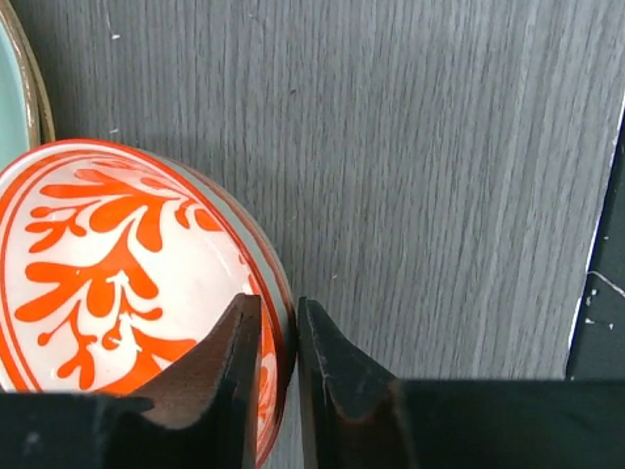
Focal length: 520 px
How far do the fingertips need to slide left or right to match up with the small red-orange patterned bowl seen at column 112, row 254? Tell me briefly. 5.8 cm left, more or less.
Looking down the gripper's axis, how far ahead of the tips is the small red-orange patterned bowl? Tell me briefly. Roughly 3.1 cm.
